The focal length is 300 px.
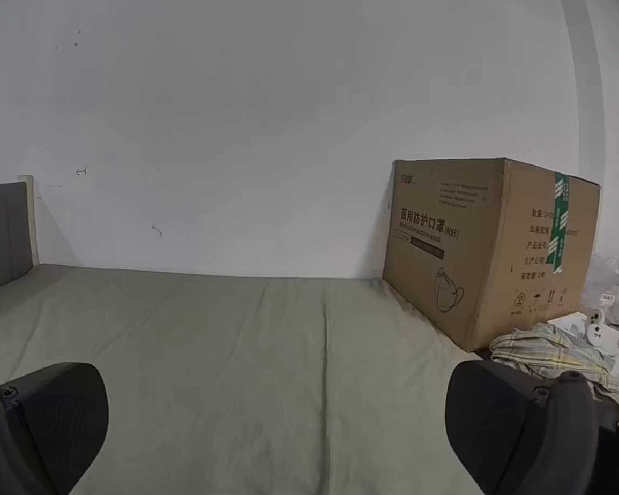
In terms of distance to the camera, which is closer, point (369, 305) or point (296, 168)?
point (369, 305)

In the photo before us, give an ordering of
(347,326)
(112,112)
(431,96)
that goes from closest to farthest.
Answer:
(347,326) < (112,112) < (431,96)

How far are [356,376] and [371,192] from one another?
77.2cm

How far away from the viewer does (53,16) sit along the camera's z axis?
704 mm

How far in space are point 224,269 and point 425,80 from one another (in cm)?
113.4

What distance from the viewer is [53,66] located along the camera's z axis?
77.9cm

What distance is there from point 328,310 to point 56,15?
1.62 meters

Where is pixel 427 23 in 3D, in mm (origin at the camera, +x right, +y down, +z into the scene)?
(546, -953, 1028)

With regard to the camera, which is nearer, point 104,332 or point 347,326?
point 104,332

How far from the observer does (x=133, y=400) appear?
434 millimetres

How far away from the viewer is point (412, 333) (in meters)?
0.81

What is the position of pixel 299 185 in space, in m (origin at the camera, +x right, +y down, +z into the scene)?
(-0.036, -0.231, 1.121)

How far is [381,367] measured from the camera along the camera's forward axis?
641mm

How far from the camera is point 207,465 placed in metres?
0.35

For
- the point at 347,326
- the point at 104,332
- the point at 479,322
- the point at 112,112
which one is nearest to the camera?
the point at 104,332

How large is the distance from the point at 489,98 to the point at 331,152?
0.83 metres

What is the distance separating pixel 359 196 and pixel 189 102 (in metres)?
0.74

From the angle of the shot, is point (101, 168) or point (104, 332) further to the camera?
point (101, 168)

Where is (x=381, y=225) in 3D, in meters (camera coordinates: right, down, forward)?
(0.298, -0.086, 1.230)

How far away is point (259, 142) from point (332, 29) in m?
0.55

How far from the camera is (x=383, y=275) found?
1270mm

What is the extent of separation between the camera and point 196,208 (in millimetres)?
1064

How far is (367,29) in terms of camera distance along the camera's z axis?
1.00 metres
